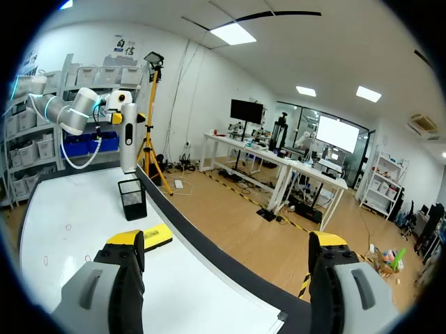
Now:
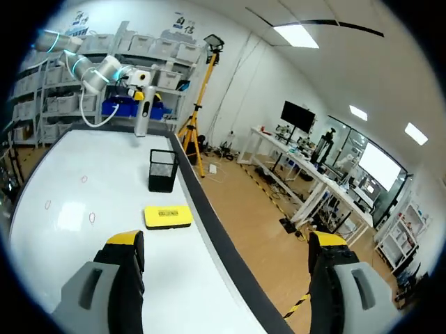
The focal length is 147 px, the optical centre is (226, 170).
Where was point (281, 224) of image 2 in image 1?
[260, 215]
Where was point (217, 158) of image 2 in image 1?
[179, 173]
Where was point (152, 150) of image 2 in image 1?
[119, 183]
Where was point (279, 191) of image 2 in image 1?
[248, 186]
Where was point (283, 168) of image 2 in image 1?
[246, 163]
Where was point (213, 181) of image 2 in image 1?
[182, 195]
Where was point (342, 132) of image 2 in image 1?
[294, 113]
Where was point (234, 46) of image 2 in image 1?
[174, 58]
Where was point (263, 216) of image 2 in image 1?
[239, 213]
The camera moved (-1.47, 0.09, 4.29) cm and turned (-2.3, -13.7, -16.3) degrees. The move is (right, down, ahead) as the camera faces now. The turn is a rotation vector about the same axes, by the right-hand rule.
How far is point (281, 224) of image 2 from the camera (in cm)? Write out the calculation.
In image 1: (260, 215)
Lens distortion: too large to triangulate
Depth: about 168.2 cm
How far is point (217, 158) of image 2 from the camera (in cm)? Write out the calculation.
In image 1: (179, 173)
Lens distortion: small
Without the rotation = (179, 173) rotated by (2.3, 13.7, 16.3) degrees = (217, 159)
Disparity in y = 159 - 158 = 1 px, too small to triangulate
Depth: about 262.2 cm
